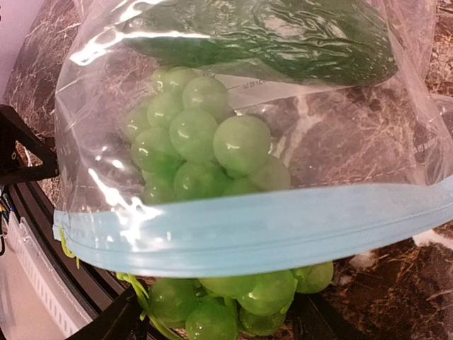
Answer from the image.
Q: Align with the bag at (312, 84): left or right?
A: right
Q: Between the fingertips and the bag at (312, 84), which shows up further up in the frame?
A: the bag at (312, 84)
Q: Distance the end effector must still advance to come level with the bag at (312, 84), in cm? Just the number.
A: 4.7
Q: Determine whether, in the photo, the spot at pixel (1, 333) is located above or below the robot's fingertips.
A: below
